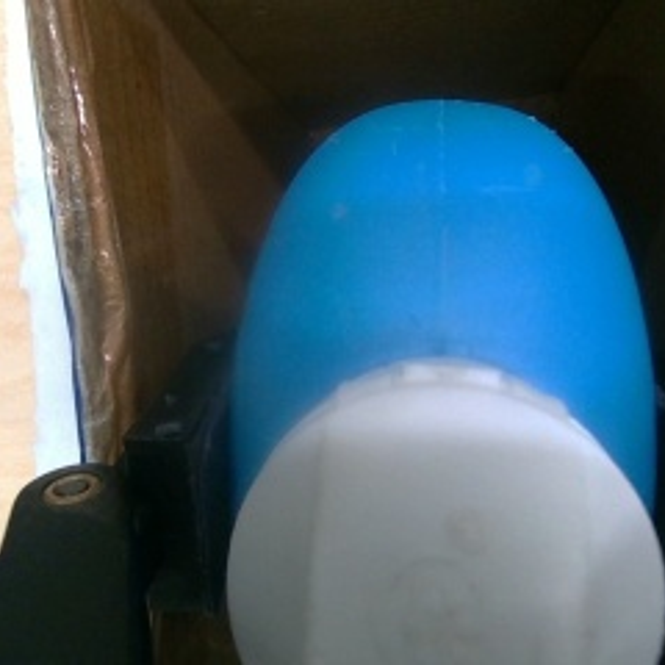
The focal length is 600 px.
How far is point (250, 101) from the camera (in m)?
0.137
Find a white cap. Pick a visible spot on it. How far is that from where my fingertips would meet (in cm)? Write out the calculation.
Where the fingertips would meet: at (409, 373), depth ≈ 11.4 cm
White cap: at (444, 541), depth ≈ 5.5 cm
Forward = object depth − fingertip depth = 5.5 − 11.4 = -5.9 cm
Right of the fingertips ≈ -0.2 cm
Down from the fingertips ≈ 1.1 cm
Total distance = √(forward² + right² + down²) = √((-5.9)² + (-0.2)² + 1.1²) = 6.0 cm
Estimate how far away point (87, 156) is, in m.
0.078
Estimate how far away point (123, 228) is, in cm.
8.5
